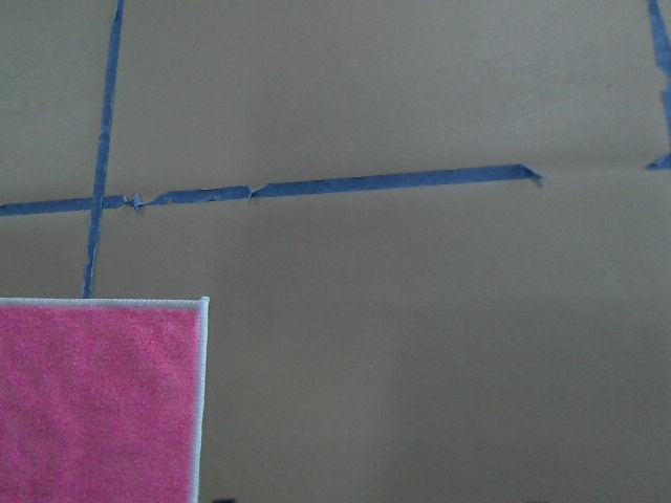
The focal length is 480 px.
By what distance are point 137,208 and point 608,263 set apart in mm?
322

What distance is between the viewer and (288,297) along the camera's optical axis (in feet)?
1.065

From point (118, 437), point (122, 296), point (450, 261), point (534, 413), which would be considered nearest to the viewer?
point (534, 413)

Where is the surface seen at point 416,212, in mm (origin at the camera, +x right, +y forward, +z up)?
(52, 316, 25)

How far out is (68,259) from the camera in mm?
372

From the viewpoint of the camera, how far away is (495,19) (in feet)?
1.086

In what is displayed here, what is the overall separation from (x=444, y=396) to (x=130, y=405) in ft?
0.689

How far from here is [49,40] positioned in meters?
0.425

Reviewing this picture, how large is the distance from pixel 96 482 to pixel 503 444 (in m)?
0.265

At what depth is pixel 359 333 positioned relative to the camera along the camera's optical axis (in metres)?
0.309

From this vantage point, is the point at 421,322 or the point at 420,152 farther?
the point at 420,152

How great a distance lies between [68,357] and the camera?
35.0cm

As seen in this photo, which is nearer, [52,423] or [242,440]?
[242,440]

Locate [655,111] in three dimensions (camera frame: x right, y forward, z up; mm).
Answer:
(194, 294, 84)

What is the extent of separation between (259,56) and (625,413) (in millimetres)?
339

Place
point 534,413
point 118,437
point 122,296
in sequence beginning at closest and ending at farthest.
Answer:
point 534,413
point 118,437
point 122,296

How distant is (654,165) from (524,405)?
0.532 feet

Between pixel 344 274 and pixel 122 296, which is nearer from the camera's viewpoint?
pixel 344 274

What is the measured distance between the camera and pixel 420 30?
342 millimetres

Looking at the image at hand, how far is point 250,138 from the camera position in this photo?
14.03 inches

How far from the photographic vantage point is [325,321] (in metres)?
0.315

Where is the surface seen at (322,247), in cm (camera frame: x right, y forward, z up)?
(-1.0, 32.6, 0.1)

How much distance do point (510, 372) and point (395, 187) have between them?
0.444 ft
